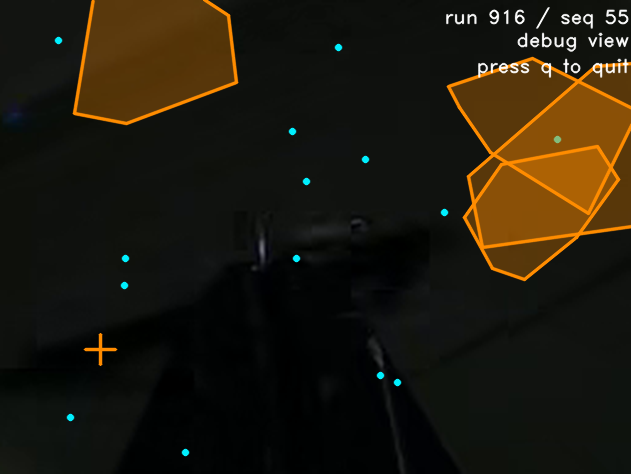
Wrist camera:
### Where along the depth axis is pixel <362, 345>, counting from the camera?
9.2 cm

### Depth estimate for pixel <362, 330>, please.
9.5 cm

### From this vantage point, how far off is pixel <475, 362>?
68.4 cm

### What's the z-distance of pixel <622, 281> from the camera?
72.5 cm

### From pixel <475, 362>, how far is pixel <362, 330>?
60.3 cm

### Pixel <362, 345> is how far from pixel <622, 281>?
66.6 cm

